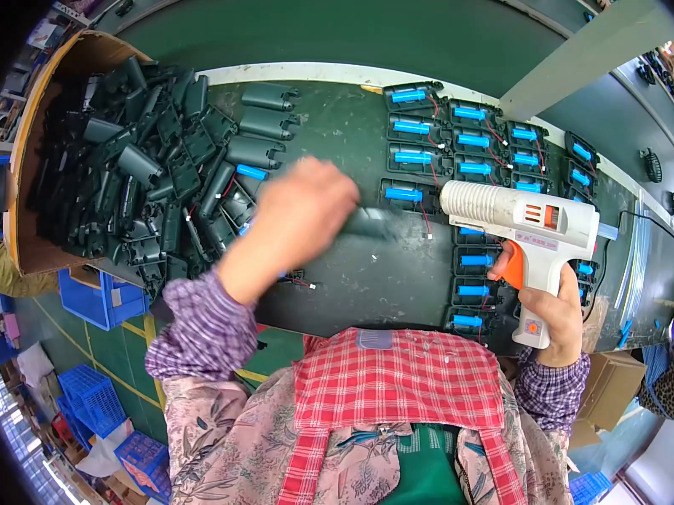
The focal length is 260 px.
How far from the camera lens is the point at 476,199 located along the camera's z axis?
0.227 m

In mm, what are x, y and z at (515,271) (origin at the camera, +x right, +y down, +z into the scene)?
(185, 18, 223)

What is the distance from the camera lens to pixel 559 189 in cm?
32.0

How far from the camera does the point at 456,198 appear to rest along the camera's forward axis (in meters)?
0.245

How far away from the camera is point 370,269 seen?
373 mm

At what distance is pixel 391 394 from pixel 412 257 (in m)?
0.206

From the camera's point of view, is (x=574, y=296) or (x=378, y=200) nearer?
(x=574, y=296)

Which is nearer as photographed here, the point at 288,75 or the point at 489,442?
the point at 489,442

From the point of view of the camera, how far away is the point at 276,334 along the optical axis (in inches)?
44.46

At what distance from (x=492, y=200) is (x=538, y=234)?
57 millimetres

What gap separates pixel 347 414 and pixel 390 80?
454mm

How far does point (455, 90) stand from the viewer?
0.332 metres

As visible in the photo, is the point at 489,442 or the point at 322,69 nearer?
the point at 489,442

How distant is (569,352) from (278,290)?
1.353 feet

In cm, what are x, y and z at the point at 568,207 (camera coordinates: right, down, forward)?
(19.3, -4.0, 15.1)

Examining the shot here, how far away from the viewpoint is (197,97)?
35.8 centimetres

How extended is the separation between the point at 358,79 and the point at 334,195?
0.246m

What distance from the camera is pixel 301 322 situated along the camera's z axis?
392 mm

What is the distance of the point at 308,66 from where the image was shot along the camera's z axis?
0.353 meters

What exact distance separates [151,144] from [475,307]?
60.5 centimetres

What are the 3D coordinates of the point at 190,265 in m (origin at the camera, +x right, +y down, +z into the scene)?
(-0.237, 0.020, 0.371)
